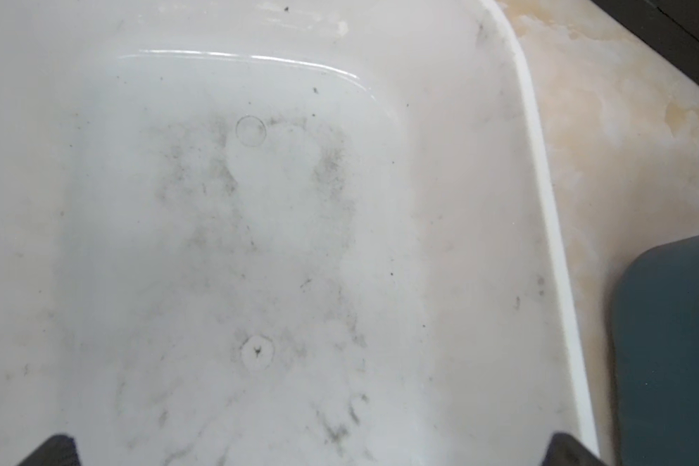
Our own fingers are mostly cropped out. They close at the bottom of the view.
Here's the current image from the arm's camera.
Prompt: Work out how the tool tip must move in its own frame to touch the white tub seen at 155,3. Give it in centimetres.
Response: 5.6 to the left, 6.9 up, 11.7 forward

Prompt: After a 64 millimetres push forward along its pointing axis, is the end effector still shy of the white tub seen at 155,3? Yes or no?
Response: yes

